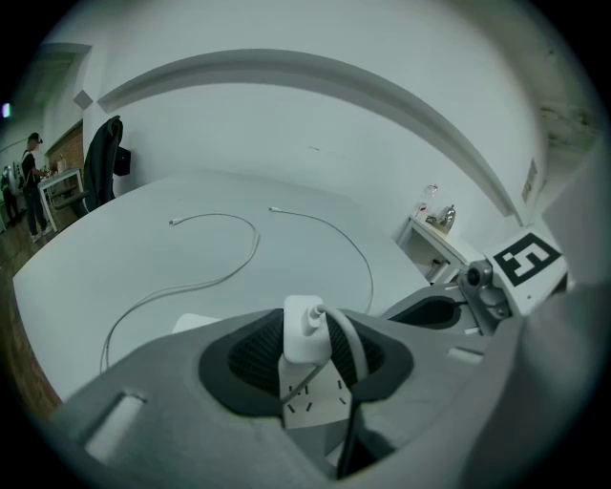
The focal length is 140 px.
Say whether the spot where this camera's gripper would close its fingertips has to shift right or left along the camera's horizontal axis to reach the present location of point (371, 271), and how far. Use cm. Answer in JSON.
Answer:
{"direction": "right", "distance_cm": 13.4}

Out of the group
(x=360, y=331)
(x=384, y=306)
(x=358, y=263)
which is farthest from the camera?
(x=358, y=263)

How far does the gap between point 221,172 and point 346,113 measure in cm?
84.2

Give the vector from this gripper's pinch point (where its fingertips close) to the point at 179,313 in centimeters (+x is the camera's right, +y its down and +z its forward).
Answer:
(-15.6, 3.1, 1.6)

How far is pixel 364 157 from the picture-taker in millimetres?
816

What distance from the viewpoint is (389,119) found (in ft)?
2.218

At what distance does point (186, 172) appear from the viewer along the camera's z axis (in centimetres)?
64.4

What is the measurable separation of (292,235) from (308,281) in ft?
0.447

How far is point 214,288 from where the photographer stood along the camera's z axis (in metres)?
0.170

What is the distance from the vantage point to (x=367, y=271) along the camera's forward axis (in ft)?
0.932

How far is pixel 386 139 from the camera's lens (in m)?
0.747

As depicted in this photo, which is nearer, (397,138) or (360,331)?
(360,331)

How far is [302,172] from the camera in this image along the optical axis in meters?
0.882

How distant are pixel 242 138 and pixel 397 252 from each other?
1044mm

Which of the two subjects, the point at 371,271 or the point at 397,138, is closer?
the point at 371,271

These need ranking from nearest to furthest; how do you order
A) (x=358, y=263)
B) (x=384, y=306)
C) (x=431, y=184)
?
(x=384, y=306), (x=358, y=263), (x=431, y=184)

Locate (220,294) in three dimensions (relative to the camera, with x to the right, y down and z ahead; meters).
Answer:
(-0.111, 0.069, 0.166)

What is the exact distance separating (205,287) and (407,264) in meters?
0.456

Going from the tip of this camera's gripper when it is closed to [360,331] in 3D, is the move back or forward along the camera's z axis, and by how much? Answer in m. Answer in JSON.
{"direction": "back", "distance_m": 0.046}

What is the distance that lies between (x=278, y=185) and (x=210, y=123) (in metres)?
0.700

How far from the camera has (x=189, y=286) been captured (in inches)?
6.31

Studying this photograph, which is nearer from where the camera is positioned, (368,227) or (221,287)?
(221,287)

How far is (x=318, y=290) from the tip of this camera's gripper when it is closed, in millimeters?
108

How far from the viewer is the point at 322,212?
1.678 feet

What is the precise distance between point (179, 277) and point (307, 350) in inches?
7.87

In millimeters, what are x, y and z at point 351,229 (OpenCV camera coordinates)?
(147, -39, 444)

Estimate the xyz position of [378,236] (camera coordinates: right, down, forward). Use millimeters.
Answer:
(247, -19, 456)
